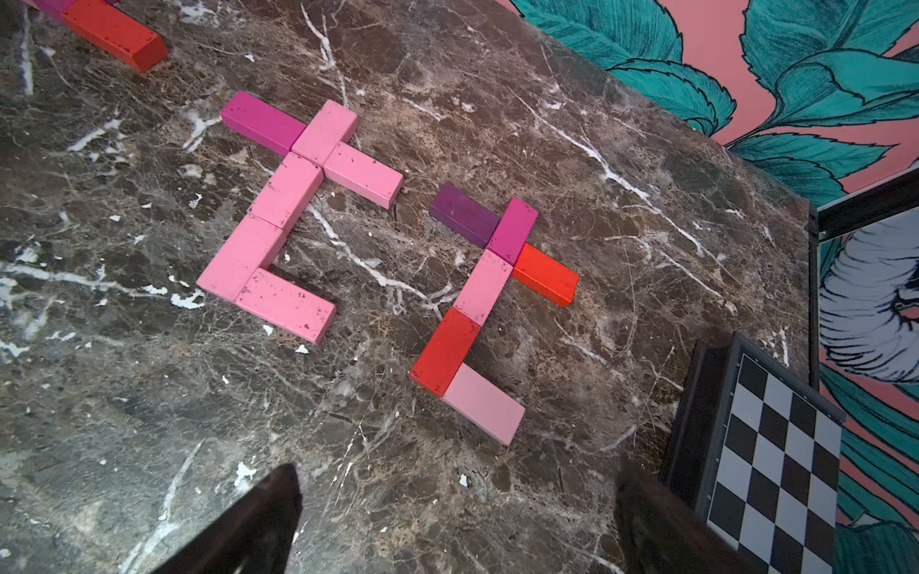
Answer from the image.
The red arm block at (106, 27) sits 40.9 centimetres from the gripper's fingertips.
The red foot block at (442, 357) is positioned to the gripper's left.
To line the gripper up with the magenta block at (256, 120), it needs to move 16.7 centimetres left.
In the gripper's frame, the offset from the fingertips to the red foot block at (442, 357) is 1.2 centimetres left, 6.4 centimetres down and 14.0 centimetres forward.
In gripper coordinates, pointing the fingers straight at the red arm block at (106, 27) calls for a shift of 28.2 centimetres left and 15.2 centimetres up.
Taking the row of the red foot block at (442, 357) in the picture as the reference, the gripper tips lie below it.
